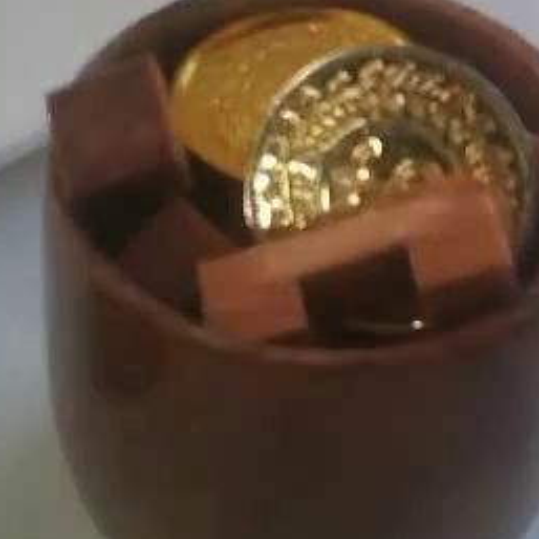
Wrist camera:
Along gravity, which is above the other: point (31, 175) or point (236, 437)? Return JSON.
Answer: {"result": "point (236, 437)"}
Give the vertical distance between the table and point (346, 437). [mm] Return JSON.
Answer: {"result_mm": 62}
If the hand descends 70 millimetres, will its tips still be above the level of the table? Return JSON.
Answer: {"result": false}
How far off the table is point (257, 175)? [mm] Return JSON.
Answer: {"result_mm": 74}
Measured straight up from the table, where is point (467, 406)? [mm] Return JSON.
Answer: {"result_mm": 62}
